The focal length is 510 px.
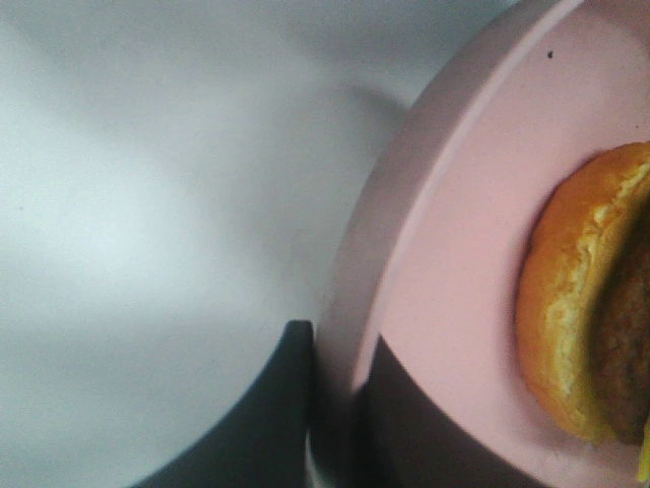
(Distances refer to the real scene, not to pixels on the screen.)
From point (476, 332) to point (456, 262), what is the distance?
2.4cm

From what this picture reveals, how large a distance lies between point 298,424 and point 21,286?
14.4cm

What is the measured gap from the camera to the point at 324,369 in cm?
9.3

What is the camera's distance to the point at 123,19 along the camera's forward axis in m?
0.181

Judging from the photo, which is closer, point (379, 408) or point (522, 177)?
point (379, 408)

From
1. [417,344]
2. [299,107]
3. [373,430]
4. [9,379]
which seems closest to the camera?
[373,430]

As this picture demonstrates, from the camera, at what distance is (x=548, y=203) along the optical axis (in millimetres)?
150

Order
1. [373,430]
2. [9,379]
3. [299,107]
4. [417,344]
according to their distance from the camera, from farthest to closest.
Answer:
1. [299,107]
2. [9,379]
3. [417,344]
4. [373,430]

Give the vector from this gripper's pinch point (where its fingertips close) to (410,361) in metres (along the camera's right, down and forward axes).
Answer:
(0.021, 0.003, 0.008)

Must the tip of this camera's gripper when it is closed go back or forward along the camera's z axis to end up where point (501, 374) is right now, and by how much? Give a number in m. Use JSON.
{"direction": "forward", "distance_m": 0.031}

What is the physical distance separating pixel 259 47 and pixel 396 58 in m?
0.078

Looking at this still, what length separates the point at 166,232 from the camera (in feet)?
0.669

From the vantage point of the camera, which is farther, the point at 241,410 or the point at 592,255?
the point at 592,255

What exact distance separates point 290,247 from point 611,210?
0.140 meters

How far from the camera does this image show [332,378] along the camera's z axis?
91mm

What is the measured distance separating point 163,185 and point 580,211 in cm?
14.7

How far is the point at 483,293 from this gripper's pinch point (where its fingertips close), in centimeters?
5.1

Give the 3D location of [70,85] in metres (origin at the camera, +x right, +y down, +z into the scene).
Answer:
(-0.087, -0.047, 0.175)

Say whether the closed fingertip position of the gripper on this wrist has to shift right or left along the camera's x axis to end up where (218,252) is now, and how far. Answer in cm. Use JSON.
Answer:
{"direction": "left", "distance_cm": 4.6}

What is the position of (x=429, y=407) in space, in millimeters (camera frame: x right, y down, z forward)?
(17, 29, 81)

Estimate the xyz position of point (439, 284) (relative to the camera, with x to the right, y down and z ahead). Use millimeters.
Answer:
(30, 16, 131)

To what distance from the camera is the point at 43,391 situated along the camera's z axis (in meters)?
0.188

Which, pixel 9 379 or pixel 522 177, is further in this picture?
pixel 9 379

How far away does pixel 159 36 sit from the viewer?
0.621 feet

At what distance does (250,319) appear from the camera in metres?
0.236

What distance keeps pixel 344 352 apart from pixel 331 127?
0.551ft

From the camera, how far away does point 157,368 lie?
0.699ft
